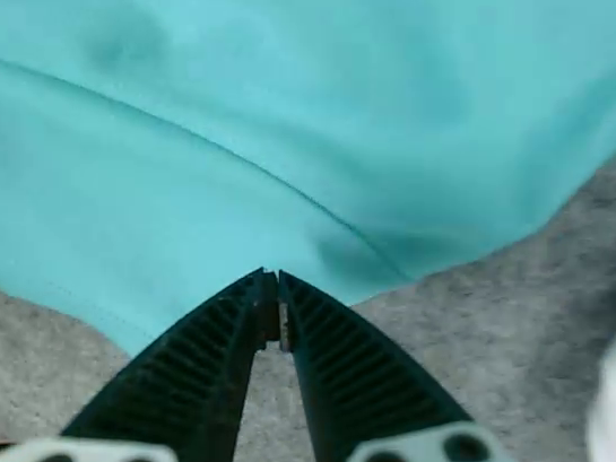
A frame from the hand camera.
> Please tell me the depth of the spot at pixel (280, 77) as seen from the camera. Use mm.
Approximately 123 mm
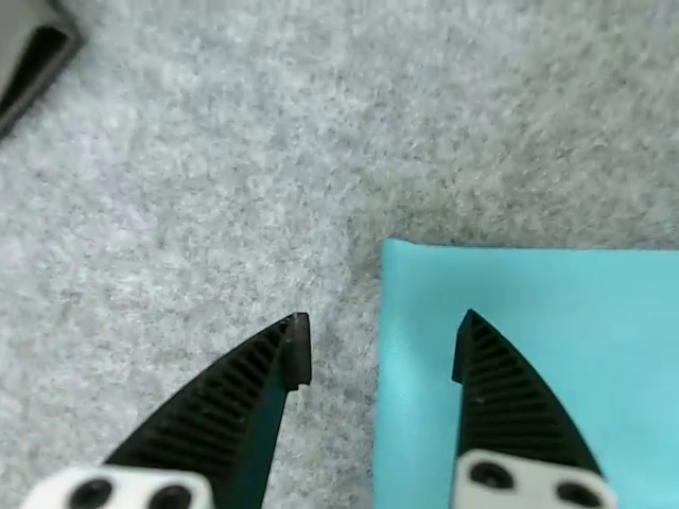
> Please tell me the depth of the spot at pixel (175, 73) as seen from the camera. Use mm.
Approximately 129 mm
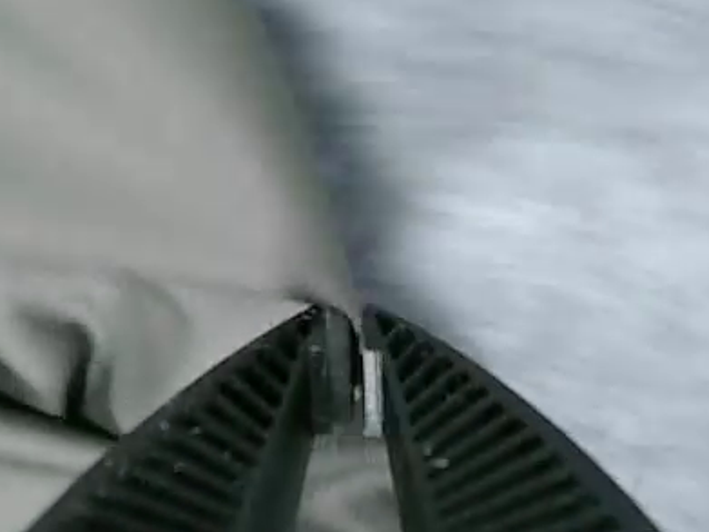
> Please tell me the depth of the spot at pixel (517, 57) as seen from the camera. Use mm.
Approximately 168 mm
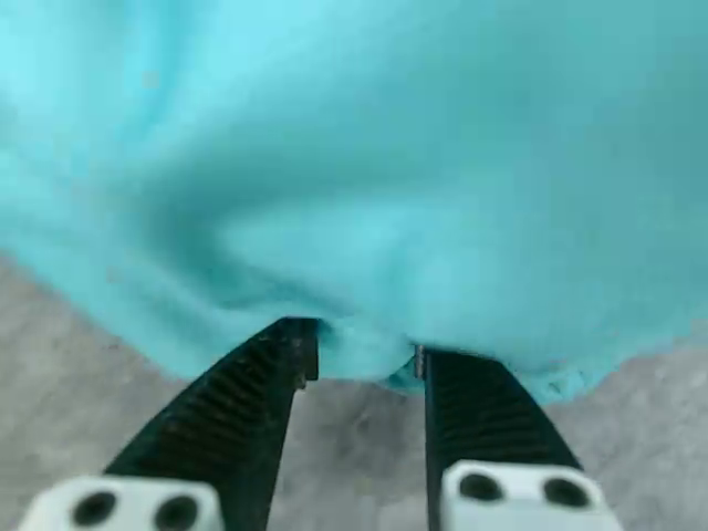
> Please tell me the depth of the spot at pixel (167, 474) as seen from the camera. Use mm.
Approximately 81 mm
